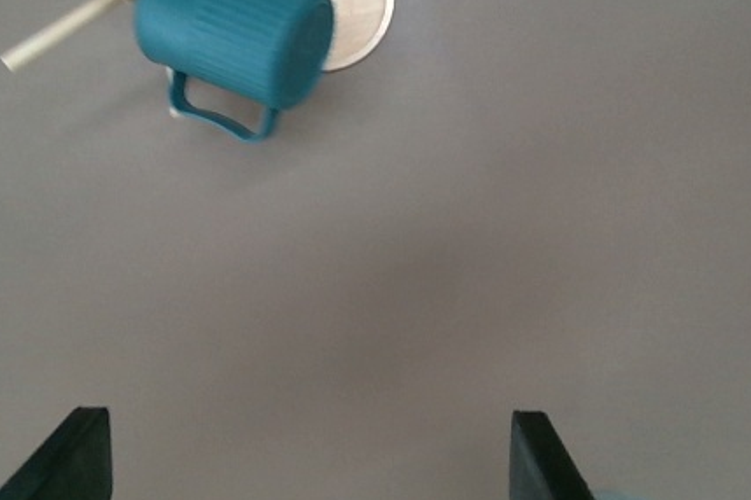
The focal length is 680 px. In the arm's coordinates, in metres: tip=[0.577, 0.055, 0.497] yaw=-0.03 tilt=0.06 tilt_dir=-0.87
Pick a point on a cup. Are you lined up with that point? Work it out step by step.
Cup: pixel (230, 21)
Where the gripper would land: (325, 162)
Error right in the picture ≈ -0.049 m
Error up in the picture ≈ 0.116 m
Picture right, in the arm's axes = (cos(yaw), sin(yaw)) = (cos(-0.03), sin(-0.03)) = (1.000, -0.030)
Picture up, in the arm's axes = (-sin(yaw), cos(yaw)) = (0.030, 1.000)
Move = error right · picture right + error up · picture up = -0.049 · (1.000, -0.030) + 0.116 · (0.030, 1.000) = (-0.046, 0.117) m
Target = tip + move = (0.577, 0.055) + (-0.046, 0.117) = (0.531, 0.172) m
Distance to move = √((-0.046)² + 0.117²) = 0.126 m
Lined up (within 0.02 m)? 0.126 ≥ 0.02, so no
